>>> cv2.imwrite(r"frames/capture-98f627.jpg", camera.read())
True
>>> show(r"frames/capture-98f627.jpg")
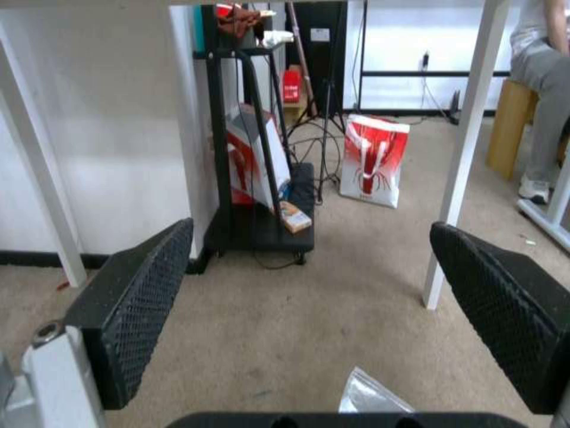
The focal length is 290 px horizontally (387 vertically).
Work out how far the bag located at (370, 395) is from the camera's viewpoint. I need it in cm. 39.5
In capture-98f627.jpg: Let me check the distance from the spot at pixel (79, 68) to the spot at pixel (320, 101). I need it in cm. 221.3
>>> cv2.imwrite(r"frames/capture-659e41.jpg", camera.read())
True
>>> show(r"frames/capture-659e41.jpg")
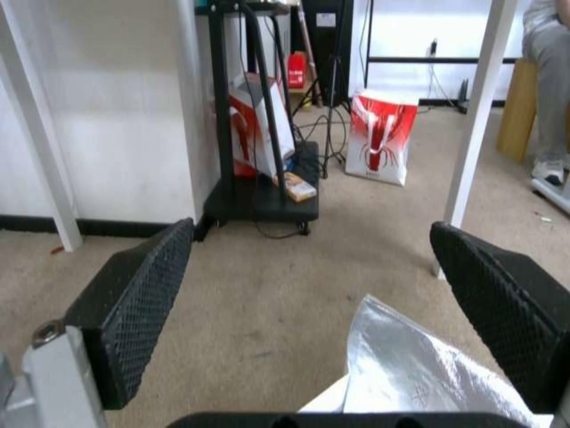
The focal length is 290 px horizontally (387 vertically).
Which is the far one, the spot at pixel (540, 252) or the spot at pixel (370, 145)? spot at pixel (370, 145)
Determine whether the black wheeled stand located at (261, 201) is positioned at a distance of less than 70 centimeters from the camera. No
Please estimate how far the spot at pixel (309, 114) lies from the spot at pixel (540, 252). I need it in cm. 168.4
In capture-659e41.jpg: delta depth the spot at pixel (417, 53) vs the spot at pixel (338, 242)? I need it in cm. 163.4
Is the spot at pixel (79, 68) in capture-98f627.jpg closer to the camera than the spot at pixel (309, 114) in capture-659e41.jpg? Yes
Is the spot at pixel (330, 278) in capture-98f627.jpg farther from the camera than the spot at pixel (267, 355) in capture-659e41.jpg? Yes
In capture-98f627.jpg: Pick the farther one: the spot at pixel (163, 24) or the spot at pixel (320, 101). spot at pixel (320, 101)
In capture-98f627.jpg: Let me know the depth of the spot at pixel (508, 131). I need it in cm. 175.0
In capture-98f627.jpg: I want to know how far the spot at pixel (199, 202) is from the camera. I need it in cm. 106.9
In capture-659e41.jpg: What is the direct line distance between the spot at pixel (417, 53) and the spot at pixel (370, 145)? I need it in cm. 177.8
